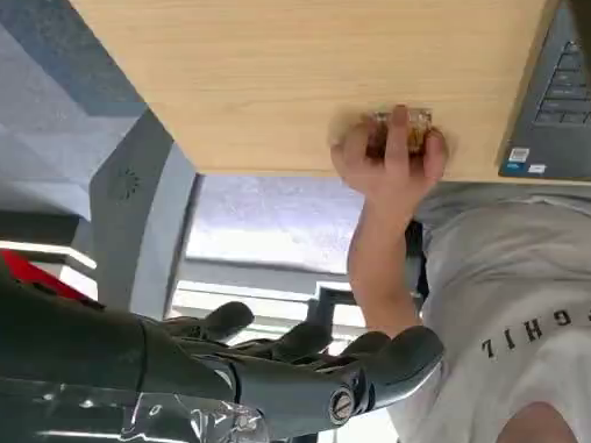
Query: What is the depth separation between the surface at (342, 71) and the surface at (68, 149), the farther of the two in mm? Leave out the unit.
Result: 1925
